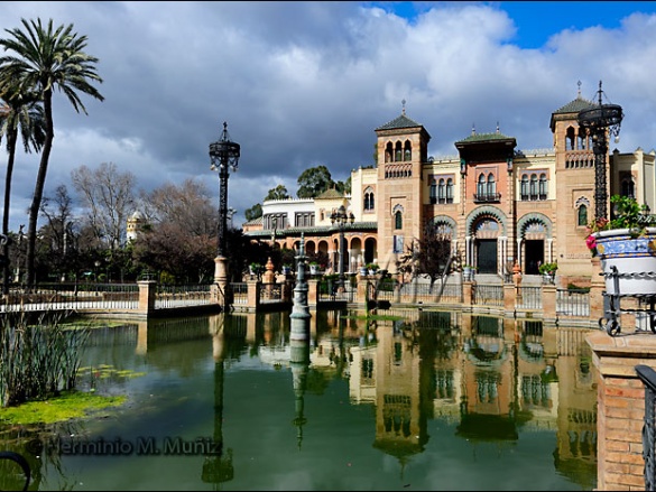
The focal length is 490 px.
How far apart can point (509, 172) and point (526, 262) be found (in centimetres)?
785

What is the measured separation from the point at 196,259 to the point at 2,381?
2596cm

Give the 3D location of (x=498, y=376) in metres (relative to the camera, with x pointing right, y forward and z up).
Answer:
(3.14, 9.00, -2.39)

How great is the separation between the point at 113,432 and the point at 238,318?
45.6 feet

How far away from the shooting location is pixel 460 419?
631cm

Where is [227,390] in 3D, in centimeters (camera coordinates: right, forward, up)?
(-159, 777, -229)

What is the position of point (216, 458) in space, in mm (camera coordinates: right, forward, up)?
(-1115, 4946, -2142)

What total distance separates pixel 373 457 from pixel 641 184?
136 ft

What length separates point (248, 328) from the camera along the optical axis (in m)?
16.2

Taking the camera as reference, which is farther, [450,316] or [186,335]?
[450,316]

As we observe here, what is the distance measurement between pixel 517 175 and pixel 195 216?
27.4m

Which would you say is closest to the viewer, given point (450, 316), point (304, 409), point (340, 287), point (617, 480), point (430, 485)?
point (617, 480)

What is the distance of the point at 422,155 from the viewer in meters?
44.1

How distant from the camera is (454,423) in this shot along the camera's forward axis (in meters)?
6.17

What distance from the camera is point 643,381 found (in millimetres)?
3123

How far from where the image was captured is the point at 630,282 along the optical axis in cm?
425

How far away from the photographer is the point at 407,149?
4421 cm

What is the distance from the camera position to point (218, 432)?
5.74 metres

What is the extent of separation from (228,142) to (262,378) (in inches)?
731

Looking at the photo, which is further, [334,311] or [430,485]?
[334,311]

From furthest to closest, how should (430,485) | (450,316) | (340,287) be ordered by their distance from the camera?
(340,287) > (450,316) > (430,485)

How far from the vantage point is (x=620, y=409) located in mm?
3416

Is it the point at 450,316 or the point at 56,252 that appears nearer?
the point at 450,316
